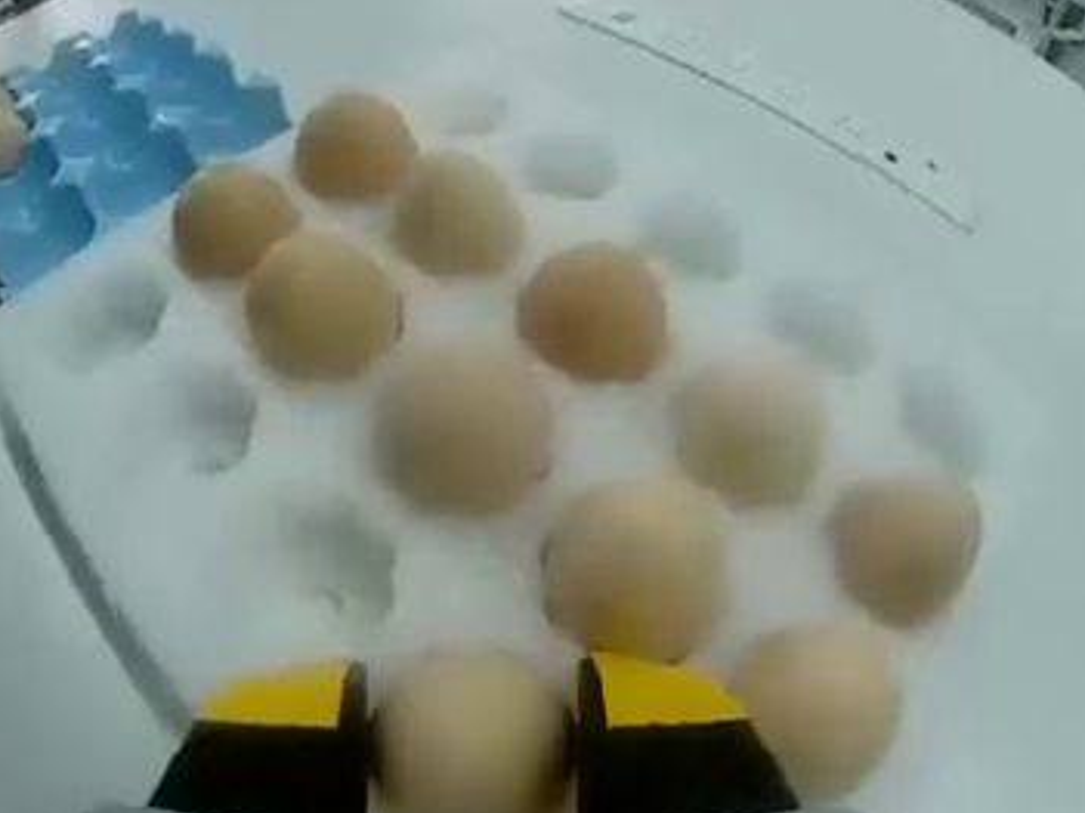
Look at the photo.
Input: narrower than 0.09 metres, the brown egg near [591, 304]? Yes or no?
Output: yes
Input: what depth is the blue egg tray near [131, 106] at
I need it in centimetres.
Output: Seen from the camera, the blue egg tray near [131, 106] lies at a depth of 25.7 centimetres.
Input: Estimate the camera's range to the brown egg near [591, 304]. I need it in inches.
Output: The camera is separated from the brown egg near [591, 304] by 6.6 inches.
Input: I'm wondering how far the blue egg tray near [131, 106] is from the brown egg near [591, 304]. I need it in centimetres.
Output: The brown egg near [591, 304] and the blue egg tray near [131, 106] sit about 23.3 centimetres from each other.
